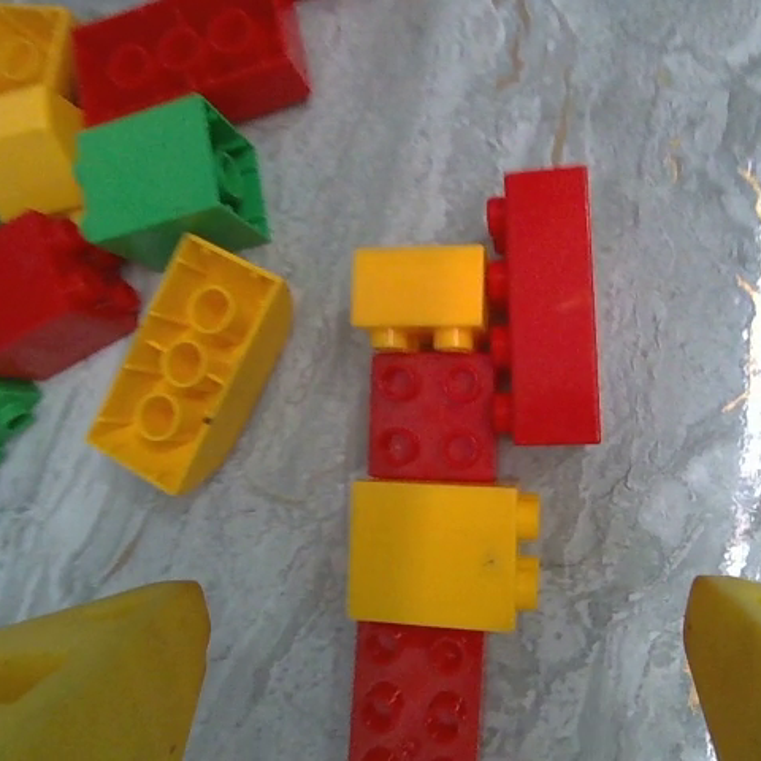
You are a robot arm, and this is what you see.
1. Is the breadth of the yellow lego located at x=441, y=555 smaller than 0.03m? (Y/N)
N
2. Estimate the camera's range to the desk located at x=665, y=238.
roughly 0.167m
